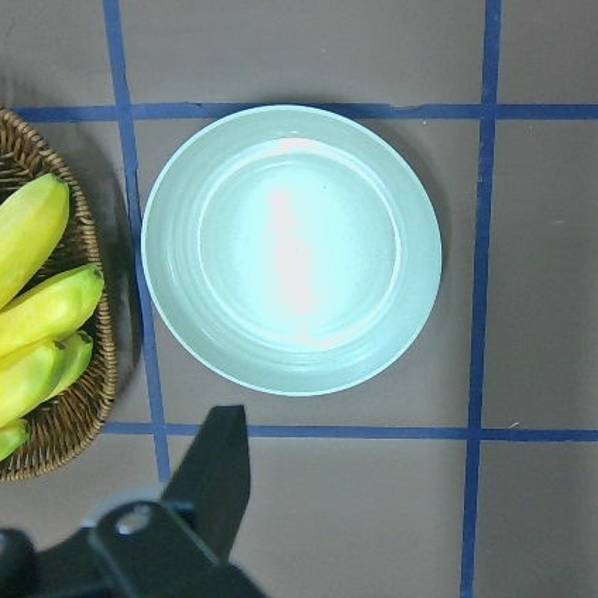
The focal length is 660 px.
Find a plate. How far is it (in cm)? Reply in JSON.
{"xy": [294, 253], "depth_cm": 44.8}
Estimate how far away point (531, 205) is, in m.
0.44
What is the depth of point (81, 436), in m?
0.46
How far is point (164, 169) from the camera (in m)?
0.41
